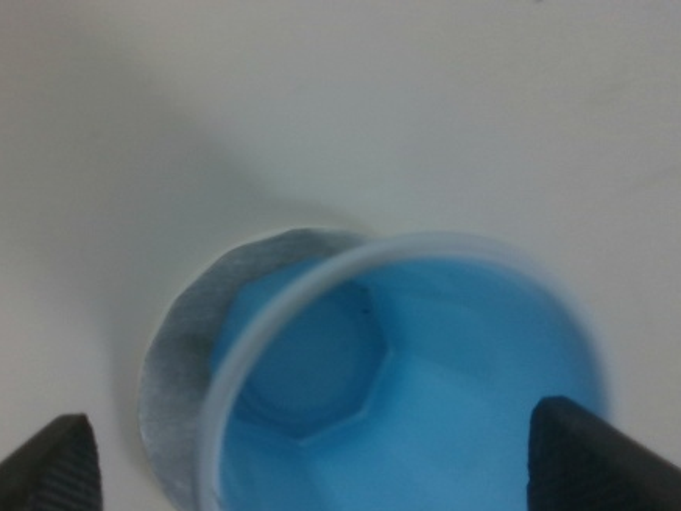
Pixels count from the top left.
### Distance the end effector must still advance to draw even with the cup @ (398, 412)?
7.6cm.

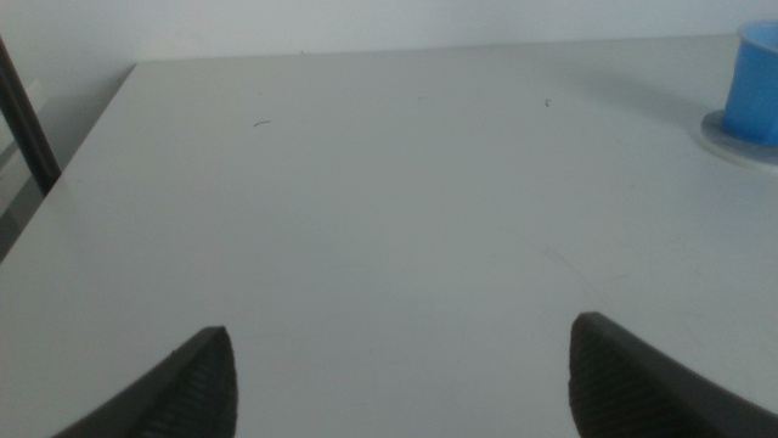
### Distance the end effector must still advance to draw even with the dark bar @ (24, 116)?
32.2cm.

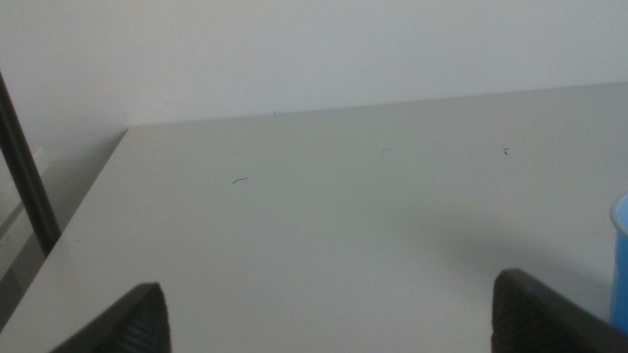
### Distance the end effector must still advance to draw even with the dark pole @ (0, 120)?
32.6cm.

